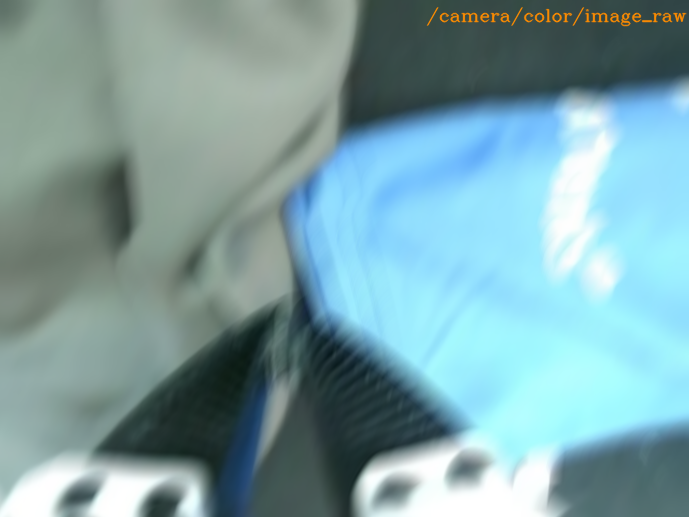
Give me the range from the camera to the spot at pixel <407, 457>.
I'd say 8.3 cm.
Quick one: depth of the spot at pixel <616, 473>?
That's 22.8 cm.
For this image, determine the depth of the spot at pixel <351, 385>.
It's 10.4 cm away.
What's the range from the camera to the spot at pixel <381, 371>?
Somewhere near 10.6 cm.
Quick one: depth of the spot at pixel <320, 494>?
About 21.5 cm from the camera.
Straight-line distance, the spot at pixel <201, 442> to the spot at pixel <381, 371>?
About 3.9 cm apart.
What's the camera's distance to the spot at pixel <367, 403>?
9.8 cm from the camera.
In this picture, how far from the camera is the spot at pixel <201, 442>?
It's about 8.8 cm away.
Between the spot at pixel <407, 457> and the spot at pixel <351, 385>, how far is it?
Close to 2.4 cm.
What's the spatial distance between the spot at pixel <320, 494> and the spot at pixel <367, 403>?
About 14.1 cm apart.
